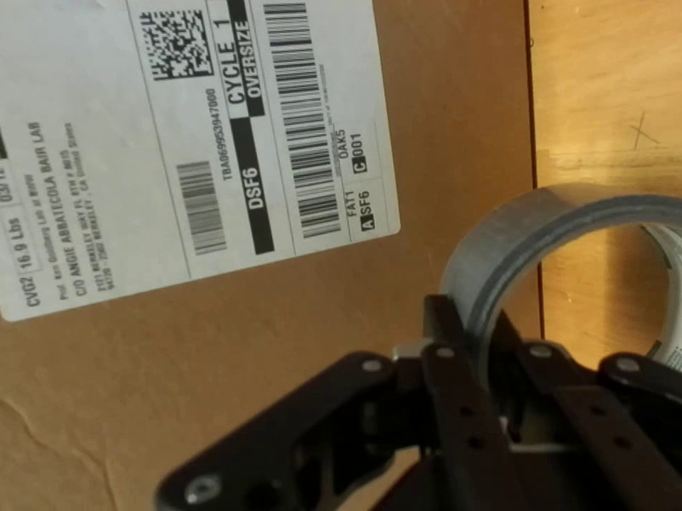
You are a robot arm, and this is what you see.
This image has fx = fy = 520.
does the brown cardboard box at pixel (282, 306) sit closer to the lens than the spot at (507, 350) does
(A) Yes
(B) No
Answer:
(B)
